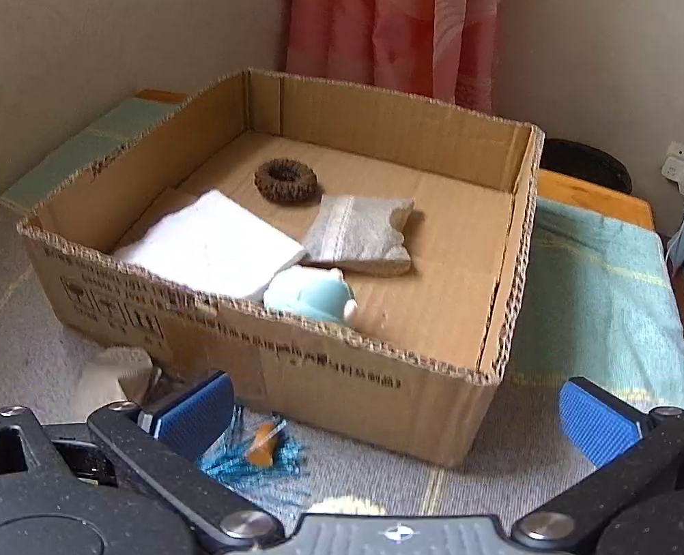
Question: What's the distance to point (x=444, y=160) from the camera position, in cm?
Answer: It's 38.8 centimetres away.

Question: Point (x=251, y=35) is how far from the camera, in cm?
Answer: About 72.0 centimetres.

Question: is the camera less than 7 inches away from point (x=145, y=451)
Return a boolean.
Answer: true

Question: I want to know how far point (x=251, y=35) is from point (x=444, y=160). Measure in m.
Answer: Just about 0.491 metres.

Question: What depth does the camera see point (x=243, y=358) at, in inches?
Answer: 8.7 inches.

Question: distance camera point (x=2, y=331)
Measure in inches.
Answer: Around 10.9 inches.

